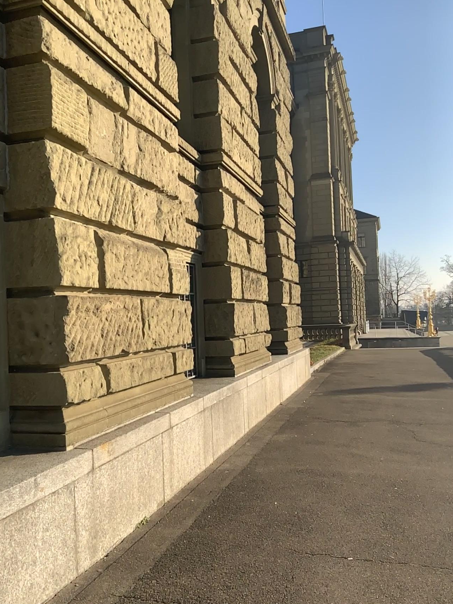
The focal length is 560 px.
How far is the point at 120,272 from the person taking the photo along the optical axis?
14.2 ft

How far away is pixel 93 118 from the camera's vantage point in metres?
4.31

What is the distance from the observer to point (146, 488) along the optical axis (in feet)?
13.8

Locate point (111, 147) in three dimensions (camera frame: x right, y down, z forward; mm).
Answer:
(-919, -1237, 4504)

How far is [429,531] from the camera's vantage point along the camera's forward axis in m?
3.94

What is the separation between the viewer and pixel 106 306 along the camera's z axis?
4.13m

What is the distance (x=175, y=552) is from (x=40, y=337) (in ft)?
5.40

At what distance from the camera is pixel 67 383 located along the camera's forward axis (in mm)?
3662

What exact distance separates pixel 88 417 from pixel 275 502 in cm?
172

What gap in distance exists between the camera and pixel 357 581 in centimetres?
325

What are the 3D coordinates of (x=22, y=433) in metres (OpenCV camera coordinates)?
(-1.33, 0.86, 3.66)

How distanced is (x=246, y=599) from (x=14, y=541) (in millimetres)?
1272

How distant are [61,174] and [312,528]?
3023 mm

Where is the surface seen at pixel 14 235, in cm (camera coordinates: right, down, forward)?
(-138, -44, 365)

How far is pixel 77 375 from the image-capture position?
3760 mm

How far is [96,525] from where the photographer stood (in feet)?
11.7
